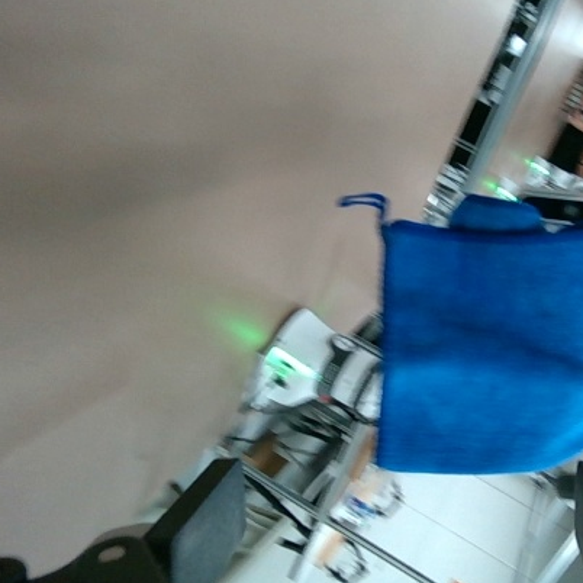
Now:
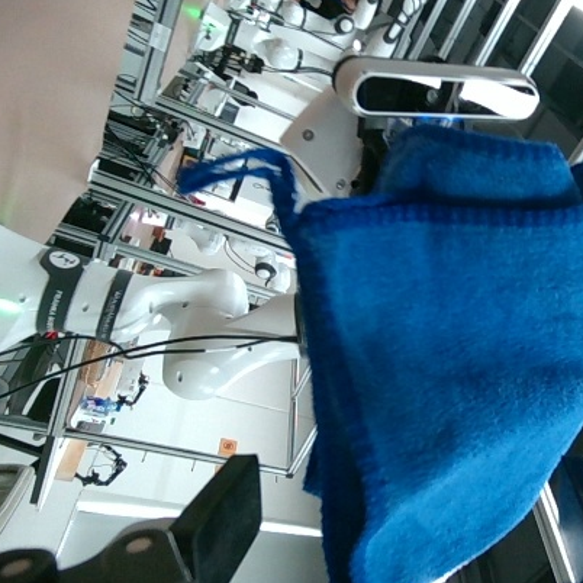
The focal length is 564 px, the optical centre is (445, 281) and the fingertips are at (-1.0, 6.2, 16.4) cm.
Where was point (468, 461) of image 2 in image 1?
[447, 366]
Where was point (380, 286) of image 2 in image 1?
[423, 267]
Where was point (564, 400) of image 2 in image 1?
[538, 368]
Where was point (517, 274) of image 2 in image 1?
[505, 276]
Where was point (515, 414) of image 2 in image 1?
[492, 355]
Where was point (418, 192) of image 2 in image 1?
[459, 227]
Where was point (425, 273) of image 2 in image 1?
[453, 268]
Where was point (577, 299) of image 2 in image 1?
[548, 299]
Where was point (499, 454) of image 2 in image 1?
[479, 379]
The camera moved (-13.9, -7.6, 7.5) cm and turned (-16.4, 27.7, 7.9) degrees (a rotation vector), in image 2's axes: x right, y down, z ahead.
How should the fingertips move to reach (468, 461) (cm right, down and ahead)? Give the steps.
Same point in image 1: (447, 366)
Lens distortion: small
Without the rotation = (447, 366) rotated by (16.4, -27.7, -7.9) degrees = (152, 221)
Parallax in x = 152 - 468 = -316 px
Pixels from centre = 152 - 445 = -293 px
Depth = (focal length * move right - pixels from centre * move ahead) / parallax = (564 * (-13.9) - (-293) * 7.5) / (-316) = (-7839.6 - (-2197.5)) / (-316) = -5642.1 / (-316) = 17.9 cm
Right of the camera = (x - centre x) * depth / focal length = (468 - 445) * 17.9 / 564 = 0.7 cm
Down from the camera = (y - centre y) * depth / focal length = (461 - 281) * 17.9 / 564 = 5.7 cm
Offset = (right, down, depth) - fingertips = (0.7, 5.7, 17.9) - (-1.0, 6.2, 16.4) = (1.7, -0.5, 1.5) cm
Would the fingertips close on that exact spot? maybe
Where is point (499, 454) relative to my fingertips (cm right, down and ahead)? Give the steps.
Same point in image 1: (479, 379)
Lens distortion: small
Without the rotation = (479, 379) rotated by (16.4, -27.7, -7.9) degrees = (194, 229)
Parallax in x = 194 - 499 = -305 px
Pixels from centre = 194 - 445 = -251 px
Depth = (focal length * move right - pixels from centre * move ahead) / parallax = (564 * (-13.9) - (-251) * 7.5) / (-305) = (-7839.6 - (-1882.5)) / (-305) = -5957.1 / (-305) = 19.5 cm
Right of the camera = (x - centre x) * depth / focal length = (499 - 445) * 19.5 / 564 = 1.9 cm
Down from the camera = (y - centre y) * depth / focal length = (454 - 281) * 19.5 / 564 = 6.0 cm
Offset = (right, down, depth) - fingertips = (1.9, 6.0, 19.5) - (-1.0, 6.2, 16.4) = (2.9, -0.2, 3.1) cm
Would the fingertips close on that exact spot? no
